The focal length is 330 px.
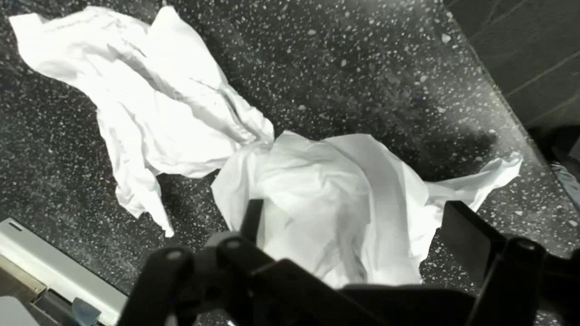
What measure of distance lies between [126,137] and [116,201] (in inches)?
4.21

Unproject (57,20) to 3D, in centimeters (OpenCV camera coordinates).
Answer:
(-14.8, -9.2, 21.0)

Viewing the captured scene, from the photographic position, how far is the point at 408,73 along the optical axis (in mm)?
204

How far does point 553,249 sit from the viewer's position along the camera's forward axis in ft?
0.74

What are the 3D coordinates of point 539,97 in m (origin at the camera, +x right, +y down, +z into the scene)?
(0.694, -0.189, 0.932)

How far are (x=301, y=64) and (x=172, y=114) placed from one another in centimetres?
8.8

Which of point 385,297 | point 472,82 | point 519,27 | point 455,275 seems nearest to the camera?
point 385,297

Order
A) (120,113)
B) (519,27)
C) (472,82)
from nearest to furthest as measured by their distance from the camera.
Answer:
(472,82) → (120,113) → (519,27)

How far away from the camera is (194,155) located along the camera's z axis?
219mm

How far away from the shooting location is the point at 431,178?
0.743ft

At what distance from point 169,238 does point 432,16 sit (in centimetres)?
27.1

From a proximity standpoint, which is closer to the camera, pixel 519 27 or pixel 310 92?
pixel 310 92

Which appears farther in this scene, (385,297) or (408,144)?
(408,144)

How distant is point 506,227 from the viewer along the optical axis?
22.8 centimetres

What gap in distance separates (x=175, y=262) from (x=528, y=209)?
0.743 feet

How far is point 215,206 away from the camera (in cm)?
27.9

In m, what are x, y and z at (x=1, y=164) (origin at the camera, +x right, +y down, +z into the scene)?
(-0.280, -0.001, 0.321)

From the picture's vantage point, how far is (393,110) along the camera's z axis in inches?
8.45

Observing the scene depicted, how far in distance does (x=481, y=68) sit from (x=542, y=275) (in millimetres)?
143

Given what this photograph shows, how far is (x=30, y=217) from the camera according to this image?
1.122 feet

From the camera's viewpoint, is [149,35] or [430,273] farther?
[430,273]

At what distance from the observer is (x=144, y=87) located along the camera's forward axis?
20.7 cm

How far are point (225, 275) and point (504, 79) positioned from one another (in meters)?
1.07
